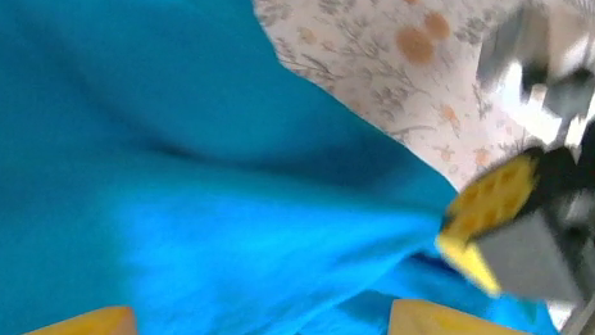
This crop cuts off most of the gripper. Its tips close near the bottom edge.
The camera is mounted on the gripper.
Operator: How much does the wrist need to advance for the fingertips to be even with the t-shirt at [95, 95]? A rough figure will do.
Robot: 8 in
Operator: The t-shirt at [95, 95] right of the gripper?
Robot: No
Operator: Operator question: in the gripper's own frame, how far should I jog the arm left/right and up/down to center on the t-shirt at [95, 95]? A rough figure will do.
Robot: 4 in left, 1 in down
